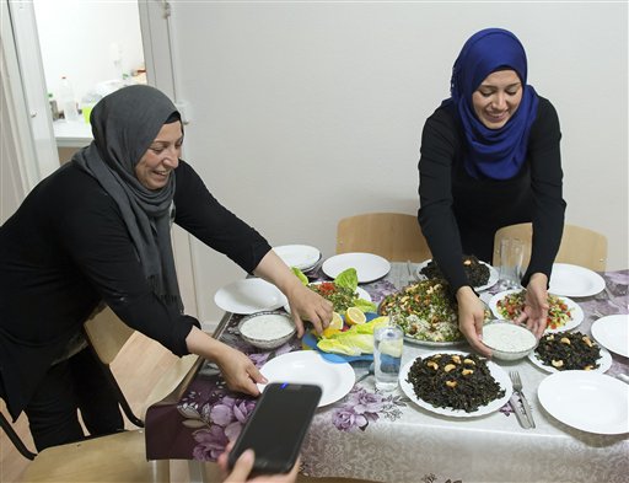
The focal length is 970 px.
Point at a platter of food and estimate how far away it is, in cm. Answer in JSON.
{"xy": [456, 384], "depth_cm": 210.2}
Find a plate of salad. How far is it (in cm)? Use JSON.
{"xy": [425, 314], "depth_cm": 238.6}
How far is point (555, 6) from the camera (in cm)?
331.9
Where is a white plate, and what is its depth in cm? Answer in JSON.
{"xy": [460, 412], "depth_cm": 206.6}
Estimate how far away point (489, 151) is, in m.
2.664
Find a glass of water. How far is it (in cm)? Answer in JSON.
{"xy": [387, 357], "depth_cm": 216.9}
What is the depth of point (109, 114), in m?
2.345
